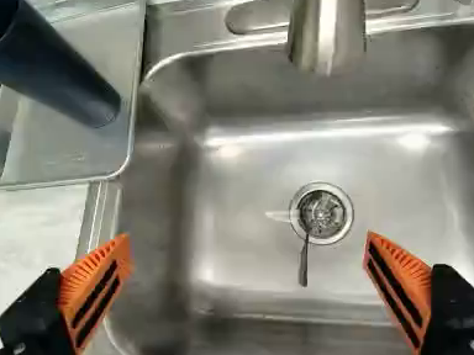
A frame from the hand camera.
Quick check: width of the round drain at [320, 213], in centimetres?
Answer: Edge to edge, the round drain at [320, 213] spans 10.7 cm.
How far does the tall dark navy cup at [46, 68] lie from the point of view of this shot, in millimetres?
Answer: The camera sees the tall dark navy cup at [46, 68] at a depth of 304 mm.
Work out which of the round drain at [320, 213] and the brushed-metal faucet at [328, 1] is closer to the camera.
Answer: For the round drain at [320, 213] versus the brushed-metal faucet at [328, 1], closer to the camera is the brushed-metal faucet.
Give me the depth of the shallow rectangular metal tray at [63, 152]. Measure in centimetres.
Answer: Seen from the camera, the shallow rectangular metal tray at [63, 152] lies at a depth of 41.2 cm.
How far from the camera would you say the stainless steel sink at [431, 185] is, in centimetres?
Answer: Along the camera's viewing axis, the stainless steel sink at [431, 185] is 48.8 cm out.
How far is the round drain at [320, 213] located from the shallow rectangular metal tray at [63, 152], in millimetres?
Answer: A string stretched from the round drain at [320, 213] to the shallow rectangular metal tray at [63, 152] would measure 412 mm.
